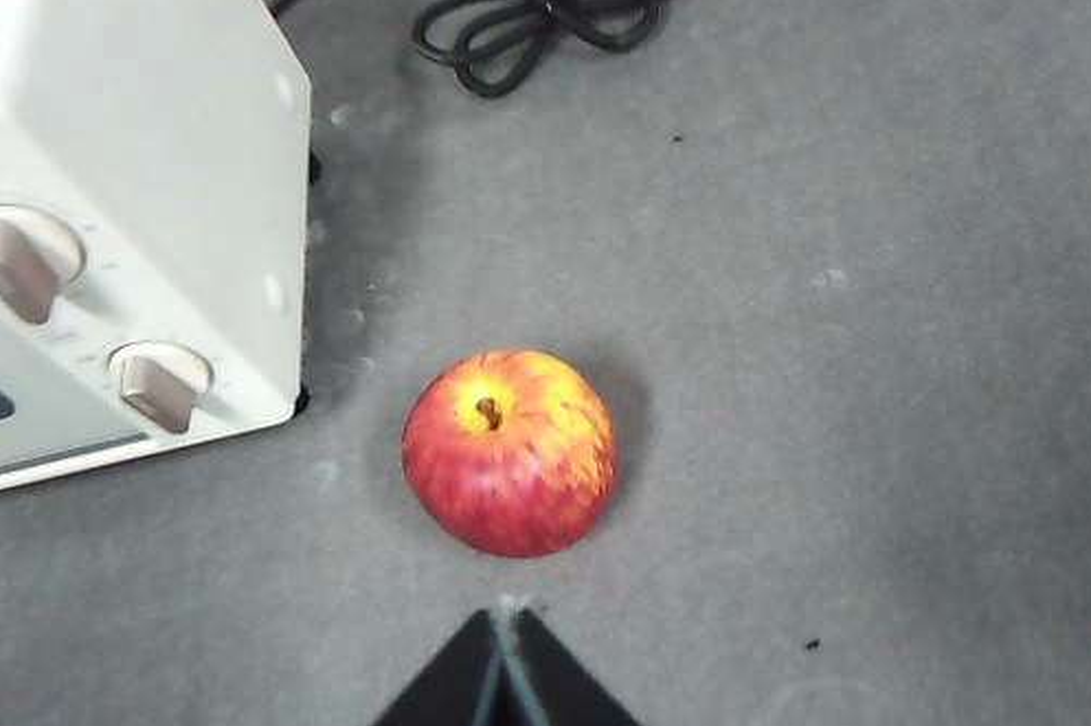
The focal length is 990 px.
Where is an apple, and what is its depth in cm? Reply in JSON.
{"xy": [510, 452], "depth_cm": 33.5}
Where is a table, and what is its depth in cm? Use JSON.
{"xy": [929, 358], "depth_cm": 37.8}
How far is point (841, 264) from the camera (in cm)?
40.9
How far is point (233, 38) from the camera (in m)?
0.427
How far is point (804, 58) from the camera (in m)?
0.469
